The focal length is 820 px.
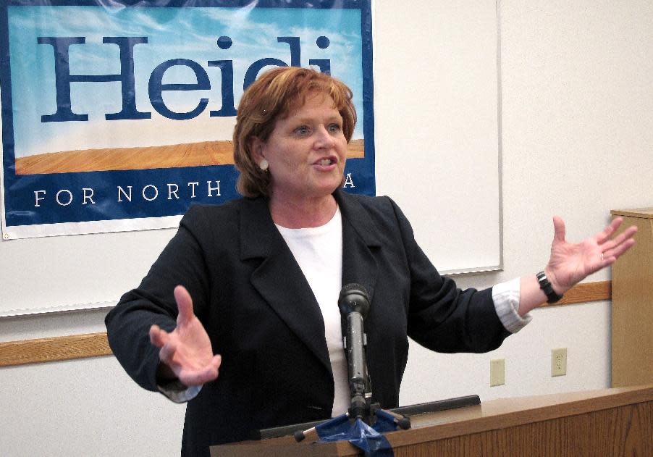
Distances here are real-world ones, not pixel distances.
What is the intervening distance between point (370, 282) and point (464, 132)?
2.09 m

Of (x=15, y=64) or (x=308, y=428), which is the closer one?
(x=308, y=428)

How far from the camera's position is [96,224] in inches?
128

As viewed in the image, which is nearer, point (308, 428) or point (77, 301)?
point (308, 428)

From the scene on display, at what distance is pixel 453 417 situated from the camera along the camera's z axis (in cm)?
124

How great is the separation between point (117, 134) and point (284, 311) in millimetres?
1799

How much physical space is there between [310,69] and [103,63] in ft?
5.18

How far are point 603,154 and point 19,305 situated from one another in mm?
2789

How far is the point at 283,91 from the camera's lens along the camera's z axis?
181 cm

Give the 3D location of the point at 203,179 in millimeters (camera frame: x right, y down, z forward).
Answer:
(-507, -201, 3393)

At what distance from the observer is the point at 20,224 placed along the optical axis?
10.3 ft

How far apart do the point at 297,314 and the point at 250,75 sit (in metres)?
1.90

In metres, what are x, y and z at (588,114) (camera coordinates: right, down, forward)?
(1.29, -0.56, 4.02)

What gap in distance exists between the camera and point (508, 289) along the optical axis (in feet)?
6.10

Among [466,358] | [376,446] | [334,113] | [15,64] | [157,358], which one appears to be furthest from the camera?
[466,358]

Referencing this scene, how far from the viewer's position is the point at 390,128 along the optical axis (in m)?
3.65

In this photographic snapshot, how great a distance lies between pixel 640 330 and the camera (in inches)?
156

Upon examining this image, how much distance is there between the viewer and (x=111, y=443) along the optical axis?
3361 mm

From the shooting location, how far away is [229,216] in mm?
1860

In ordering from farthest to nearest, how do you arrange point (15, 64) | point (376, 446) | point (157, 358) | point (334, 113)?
point (15, 64), point (334, 113), point (157, 358), point (376, 446)

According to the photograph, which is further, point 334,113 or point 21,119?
point 21,119

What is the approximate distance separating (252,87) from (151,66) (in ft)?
5.06

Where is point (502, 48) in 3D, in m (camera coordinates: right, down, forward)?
(0.82, -0.83, 3.81)
